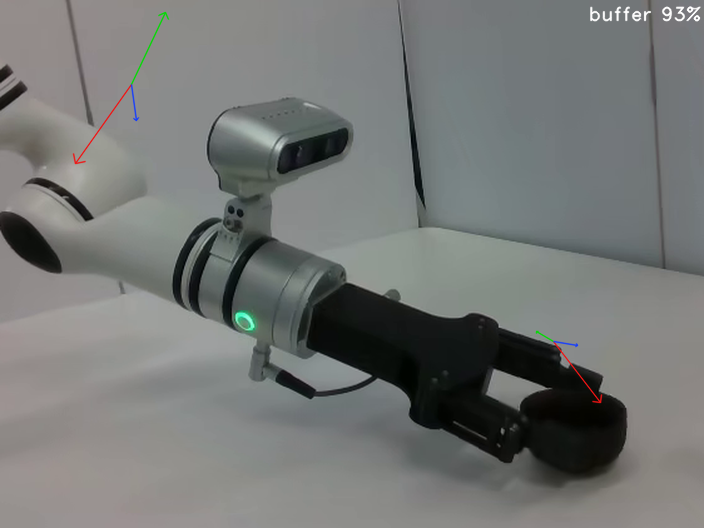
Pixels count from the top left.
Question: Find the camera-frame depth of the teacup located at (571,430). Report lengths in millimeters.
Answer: 364 mm.

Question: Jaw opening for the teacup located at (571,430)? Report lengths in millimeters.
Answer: 51 mm.

